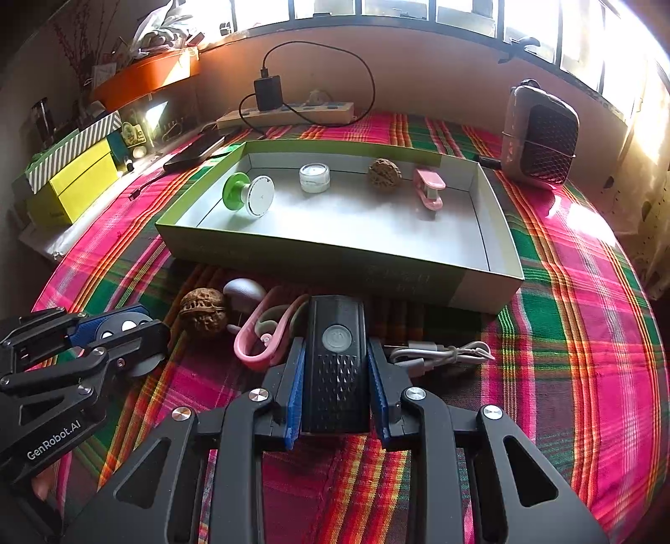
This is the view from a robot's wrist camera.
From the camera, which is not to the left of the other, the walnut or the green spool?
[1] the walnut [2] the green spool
[1] the walnut
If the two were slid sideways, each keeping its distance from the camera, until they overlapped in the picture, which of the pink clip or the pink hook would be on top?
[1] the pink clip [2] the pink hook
[2] the pink hook
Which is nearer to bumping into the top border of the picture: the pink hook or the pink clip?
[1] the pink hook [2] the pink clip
[2] the pink clip
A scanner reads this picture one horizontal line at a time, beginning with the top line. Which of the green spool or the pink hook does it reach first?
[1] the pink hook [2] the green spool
[2] the green spool
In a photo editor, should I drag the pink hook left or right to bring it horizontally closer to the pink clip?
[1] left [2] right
[2] right
